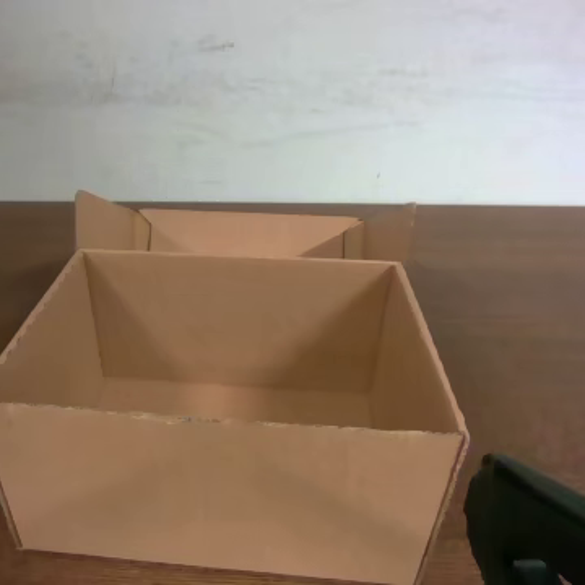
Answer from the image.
How far must you still advance to be level with the box at (238,457)?

3.5 inches

Left/right offset of the box at (238,457) with respect to the end effector?

0.3 inches to the right

